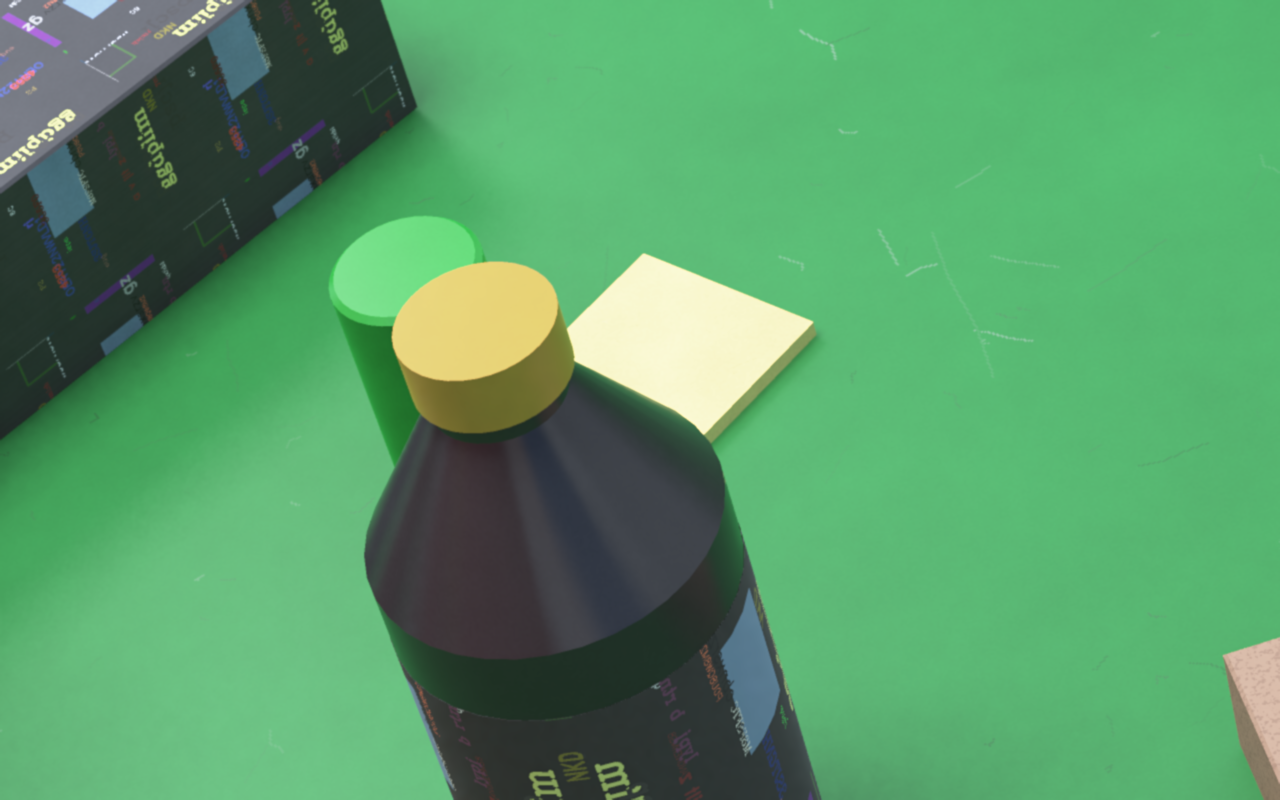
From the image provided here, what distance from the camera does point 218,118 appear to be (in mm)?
1000

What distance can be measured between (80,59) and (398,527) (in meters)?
0.278

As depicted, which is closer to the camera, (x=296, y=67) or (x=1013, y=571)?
(x=1013, y=571)

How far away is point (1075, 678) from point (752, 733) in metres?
0.111

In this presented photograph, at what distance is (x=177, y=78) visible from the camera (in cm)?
98.5

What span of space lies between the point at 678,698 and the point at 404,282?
0.178m

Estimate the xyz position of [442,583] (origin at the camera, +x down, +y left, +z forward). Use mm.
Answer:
(33, 35, 740)

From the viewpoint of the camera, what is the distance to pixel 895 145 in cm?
99.5

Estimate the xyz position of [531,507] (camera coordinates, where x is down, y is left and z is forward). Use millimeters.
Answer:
(19, 19, 731)

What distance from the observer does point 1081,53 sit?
1.004m

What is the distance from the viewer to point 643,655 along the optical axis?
0.743 meters

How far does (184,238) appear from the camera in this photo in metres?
1.007

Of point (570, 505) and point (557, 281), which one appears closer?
point (570, 505)

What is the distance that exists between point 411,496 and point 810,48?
0.315 m

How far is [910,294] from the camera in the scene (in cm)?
95.7

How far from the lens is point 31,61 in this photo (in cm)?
99.3

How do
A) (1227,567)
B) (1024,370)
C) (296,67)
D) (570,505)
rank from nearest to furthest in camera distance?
(570,505), (1227,567), (1024,370), (296,67)
